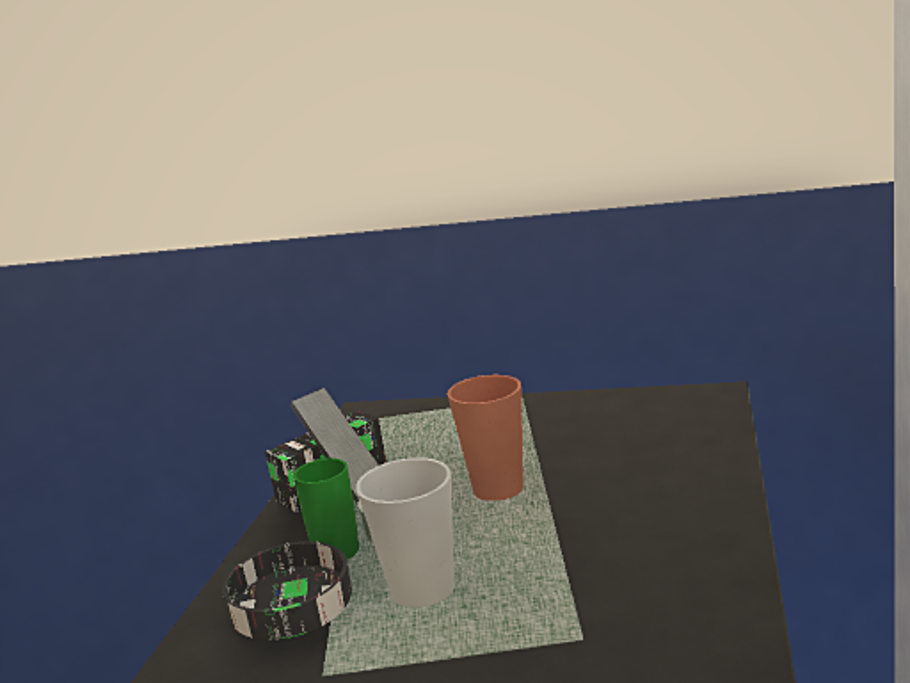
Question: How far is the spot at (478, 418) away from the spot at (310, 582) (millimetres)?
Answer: approximately 219 mm

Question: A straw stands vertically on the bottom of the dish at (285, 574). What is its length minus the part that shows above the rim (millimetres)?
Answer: approximately 23 mm

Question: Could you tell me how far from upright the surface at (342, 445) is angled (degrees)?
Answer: approximately 47 deg

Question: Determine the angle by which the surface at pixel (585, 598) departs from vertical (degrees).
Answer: approximately 90 deg

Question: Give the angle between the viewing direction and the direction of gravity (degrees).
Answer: approximately 71 deg

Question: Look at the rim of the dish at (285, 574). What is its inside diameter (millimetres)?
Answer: approximately 102 mm

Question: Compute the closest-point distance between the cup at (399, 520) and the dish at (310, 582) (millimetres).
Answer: approximately 31 mm

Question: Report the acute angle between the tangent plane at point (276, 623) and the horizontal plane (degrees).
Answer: approximately 89 deg

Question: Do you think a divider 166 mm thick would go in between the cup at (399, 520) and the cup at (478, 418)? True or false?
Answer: false

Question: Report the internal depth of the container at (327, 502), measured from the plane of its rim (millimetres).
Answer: approximately 79 mm

